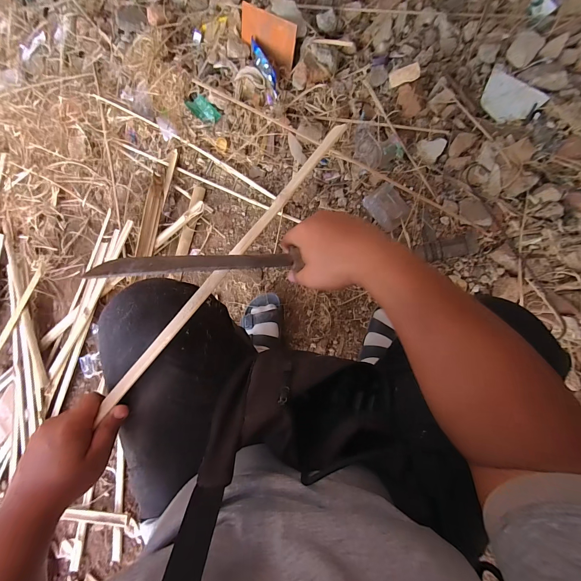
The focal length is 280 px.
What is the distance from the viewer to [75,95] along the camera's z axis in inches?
36.69

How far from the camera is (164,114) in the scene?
2.940ft

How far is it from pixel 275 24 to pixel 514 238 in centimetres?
87.6

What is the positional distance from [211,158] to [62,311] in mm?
671

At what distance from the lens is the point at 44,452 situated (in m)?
0.301

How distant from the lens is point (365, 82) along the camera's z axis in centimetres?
82.5

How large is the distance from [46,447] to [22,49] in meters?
1.506

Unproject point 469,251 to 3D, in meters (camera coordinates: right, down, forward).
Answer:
(0.462, -0.100, 0.730)

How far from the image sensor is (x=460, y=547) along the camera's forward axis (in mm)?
258

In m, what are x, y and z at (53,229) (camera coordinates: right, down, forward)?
(-0.774, -0.198, 0.922)

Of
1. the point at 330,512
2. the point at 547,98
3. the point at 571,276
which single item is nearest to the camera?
the point at 330,512

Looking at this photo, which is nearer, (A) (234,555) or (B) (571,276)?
(A) (234,555)

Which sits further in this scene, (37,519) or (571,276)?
(571,276)

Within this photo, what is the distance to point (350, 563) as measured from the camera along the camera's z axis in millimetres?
205

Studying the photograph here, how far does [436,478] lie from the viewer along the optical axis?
29.1 centimetres

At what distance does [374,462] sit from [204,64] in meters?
1.117

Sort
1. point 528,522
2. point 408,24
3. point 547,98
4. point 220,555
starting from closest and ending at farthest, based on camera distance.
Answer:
point 528,522 → point 220,555 → point 547,98 → point 408,24

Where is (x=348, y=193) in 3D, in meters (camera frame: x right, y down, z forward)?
(0.168, -0.278, 0.813)

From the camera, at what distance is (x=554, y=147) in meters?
0.756

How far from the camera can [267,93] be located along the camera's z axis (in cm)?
86.1

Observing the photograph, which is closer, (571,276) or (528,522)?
(528,522)

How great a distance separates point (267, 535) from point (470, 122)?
40.61 inches

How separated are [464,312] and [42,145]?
127.7cm
